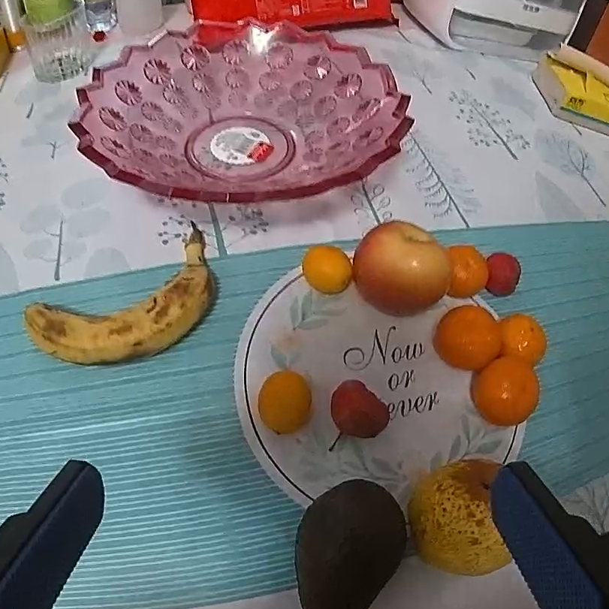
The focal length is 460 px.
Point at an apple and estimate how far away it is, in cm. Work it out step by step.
Location: (402, 269)
Opposite edges: (359, 243), (444, 296)
Size in pixels = sqrt((444 - 359)**2 + (296 - 243)**2) = 100 px
Real size ~ 6.5 cm
Depth = focal length * real size / size in pixels = 460 * 6.5 / 100 = 29.9 cm
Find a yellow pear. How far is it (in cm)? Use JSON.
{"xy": [456, 529], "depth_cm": 20.5}
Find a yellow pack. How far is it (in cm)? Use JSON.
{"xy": [584, 97], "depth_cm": 45.0}
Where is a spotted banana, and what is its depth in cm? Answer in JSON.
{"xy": [130, 322], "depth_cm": 26.7}
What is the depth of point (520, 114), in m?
0.48
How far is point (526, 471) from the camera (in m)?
0.10
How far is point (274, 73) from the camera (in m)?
0.41
